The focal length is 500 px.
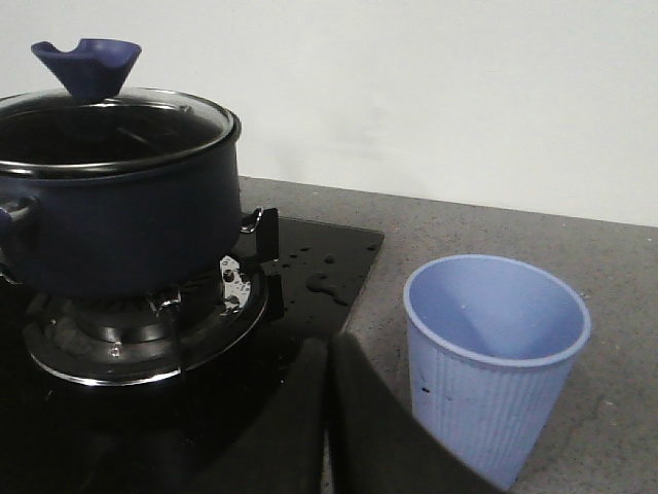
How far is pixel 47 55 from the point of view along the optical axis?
0.972 ft

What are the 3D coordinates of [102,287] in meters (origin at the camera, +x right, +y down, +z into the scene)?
(-0.139, 0.031, 0.306)

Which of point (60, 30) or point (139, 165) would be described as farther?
point (60, 30)

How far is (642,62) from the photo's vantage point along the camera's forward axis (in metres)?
0.472

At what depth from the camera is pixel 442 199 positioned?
58.8 cm

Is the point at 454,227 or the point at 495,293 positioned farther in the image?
the point at 454,227

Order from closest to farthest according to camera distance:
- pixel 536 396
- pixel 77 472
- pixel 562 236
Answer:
pixel 536 396 → pixel 77 472 → pixel 562 236

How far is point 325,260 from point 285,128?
0.210 meters

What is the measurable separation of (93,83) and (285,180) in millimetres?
328

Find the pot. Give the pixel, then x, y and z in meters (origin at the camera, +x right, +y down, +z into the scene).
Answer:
[114, 220], at (-0.123, -0.009, 0.286)

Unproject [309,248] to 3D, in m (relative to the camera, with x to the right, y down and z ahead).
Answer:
(-0.022, 0.012, 0.478)

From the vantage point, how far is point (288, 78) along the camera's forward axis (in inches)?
22.30

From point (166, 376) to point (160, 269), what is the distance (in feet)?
0.237

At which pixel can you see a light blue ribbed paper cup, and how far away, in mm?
(494, 360), 208 mm

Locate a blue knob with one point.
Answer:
[87,67]

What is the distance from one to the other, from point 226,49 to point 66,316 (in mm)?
341

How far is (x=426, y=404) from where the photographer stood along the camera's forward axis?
0.246 m

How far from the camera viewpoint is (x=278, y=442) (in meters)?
0.072

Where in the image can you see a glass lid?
(114, 117)

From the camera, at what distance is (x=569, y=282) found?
44.0cm

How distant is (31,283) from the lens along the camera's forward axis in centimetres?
31.2
